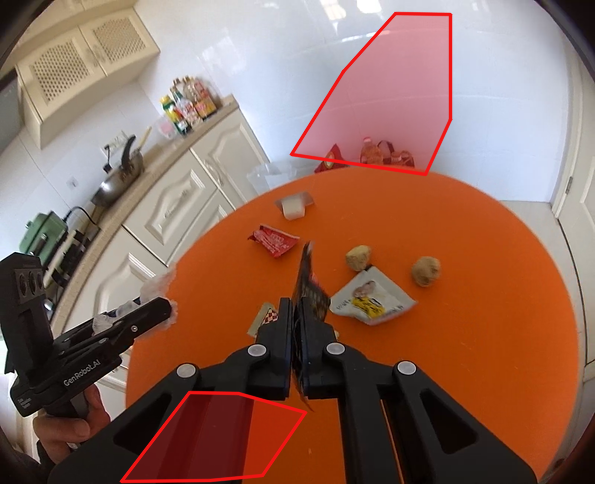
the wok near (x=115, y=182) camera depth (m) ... 0.694
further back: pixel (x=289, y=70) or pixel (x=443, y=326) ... pixel (x=289, y=70)
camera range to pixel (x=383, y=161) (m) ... 0.958
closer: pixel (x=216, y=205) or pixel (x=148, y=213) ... pixel (x=148, y=213)
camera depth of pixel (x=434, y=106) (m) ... 0.714
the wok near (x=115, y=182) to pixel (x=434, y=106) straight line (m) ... 1.371
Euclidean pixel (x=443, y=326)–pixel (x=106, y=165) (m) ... 1.263
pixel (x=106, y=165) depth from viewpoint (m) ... 0.773
